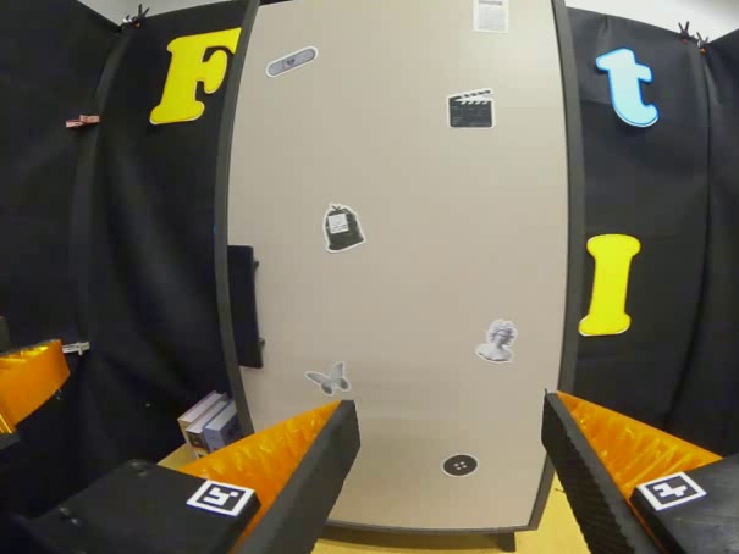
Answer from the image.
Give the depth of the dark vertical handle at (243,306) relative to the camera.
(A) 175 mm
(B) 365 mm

(B)

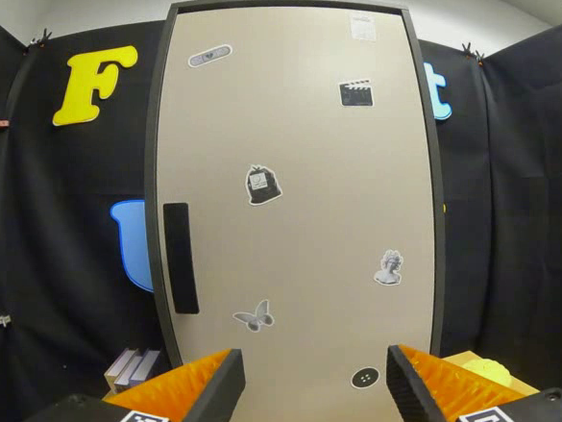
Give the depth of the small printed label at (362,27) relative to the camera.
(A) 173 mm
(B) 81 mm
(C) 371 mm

(C)

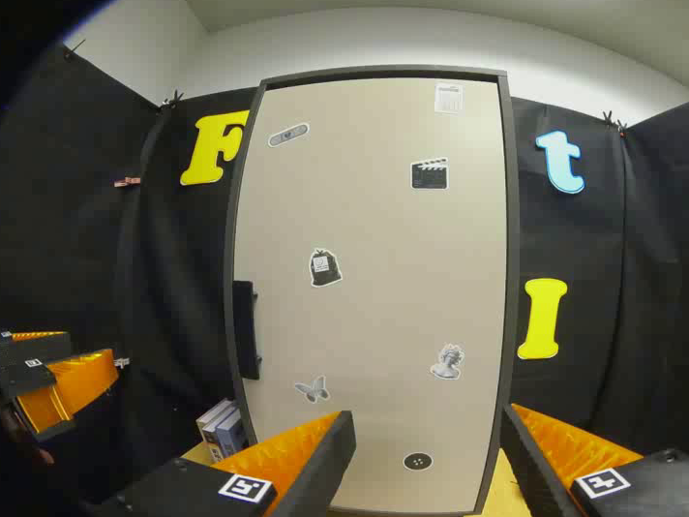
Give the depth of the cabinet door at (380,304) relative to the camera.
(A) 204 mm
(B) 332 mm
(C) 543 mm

(B)

